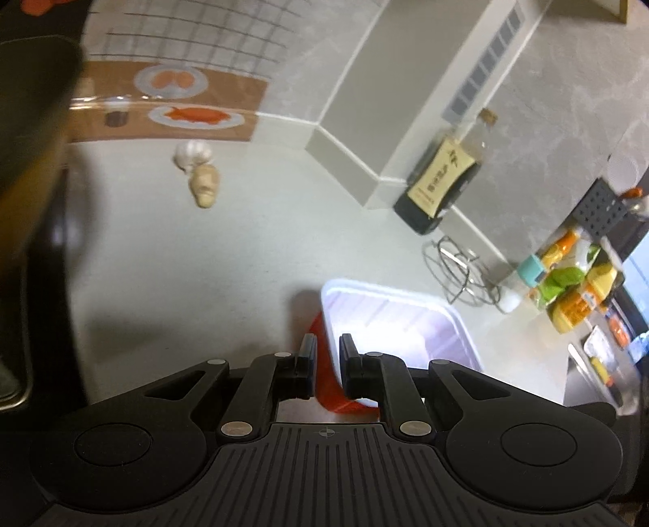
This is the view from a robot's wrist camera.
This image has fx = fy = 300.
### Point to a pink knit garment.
Pink knit garment not visible

### Work out how far the spot at pixel [359, 123] is from the camera's viewpoint. (Unit: metres)
0.51

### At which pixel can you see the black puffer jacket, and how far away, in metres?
Black puffer jacket not visible

